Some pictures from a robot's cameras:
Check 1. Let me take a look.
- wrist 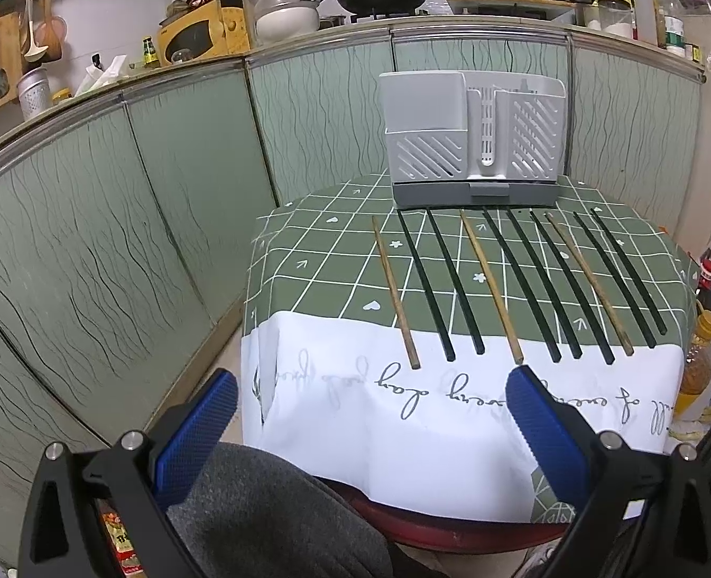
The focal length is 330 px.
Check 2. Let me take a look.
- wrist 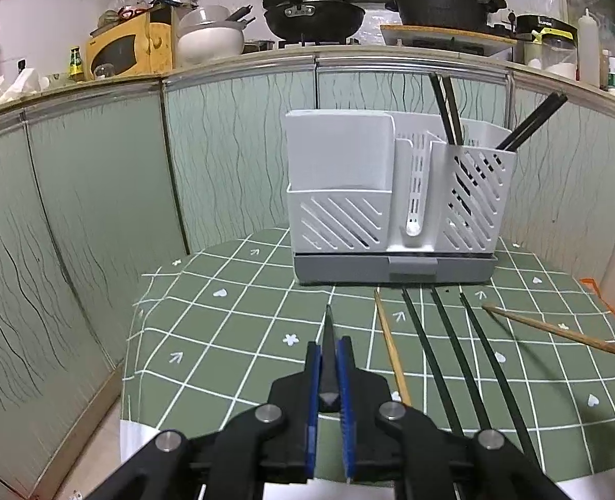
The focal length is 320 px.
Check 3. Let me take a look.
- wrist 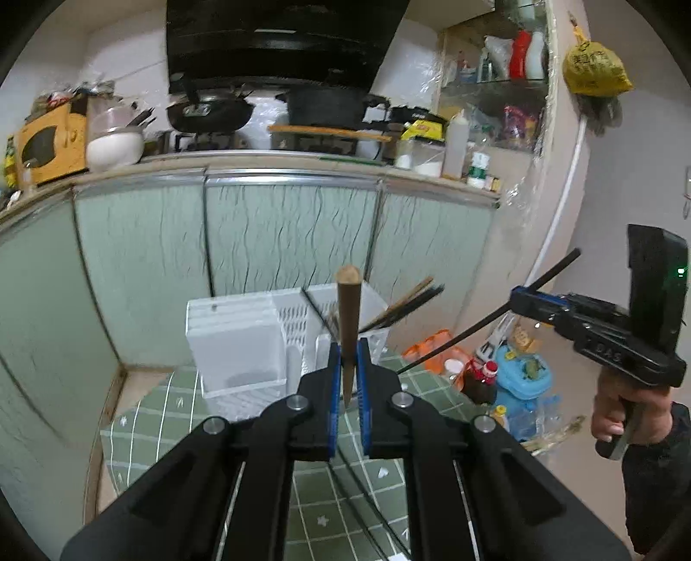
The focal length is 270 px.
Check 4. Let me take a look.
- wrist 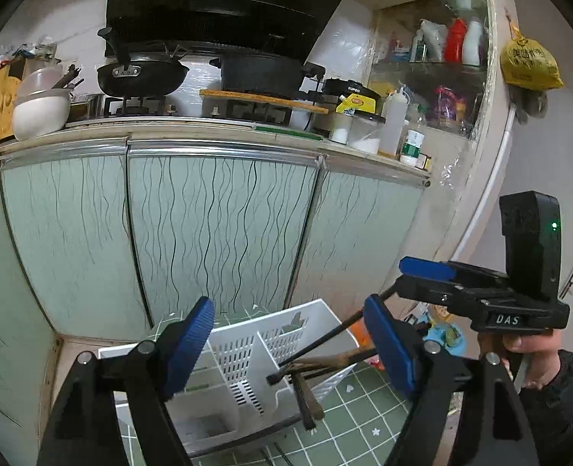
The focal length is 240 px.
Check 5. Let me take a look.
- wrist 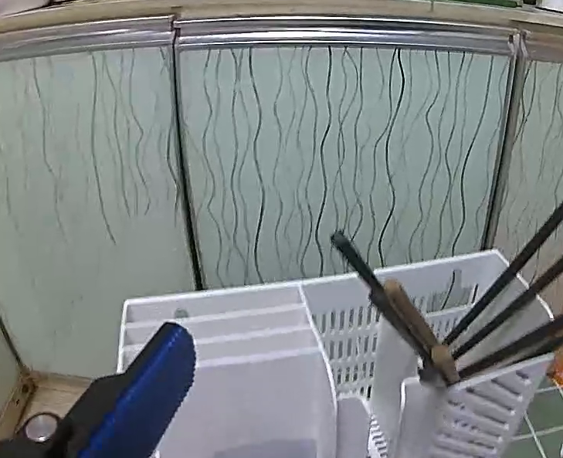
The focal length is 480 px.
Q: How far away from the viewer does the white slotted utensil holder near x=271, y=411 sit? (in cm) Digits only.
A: 24.0
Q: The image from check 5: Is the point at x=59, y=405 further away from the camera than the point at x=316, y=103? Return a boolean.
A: true
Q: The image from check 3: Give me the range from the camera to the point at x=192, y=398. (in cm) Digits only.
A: 35.0
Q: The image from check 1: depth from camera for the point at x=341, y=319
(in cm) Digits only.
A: 28.8
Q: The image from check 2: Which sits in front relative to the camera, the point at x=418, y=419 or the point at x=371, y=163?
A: point at x=418, y=419
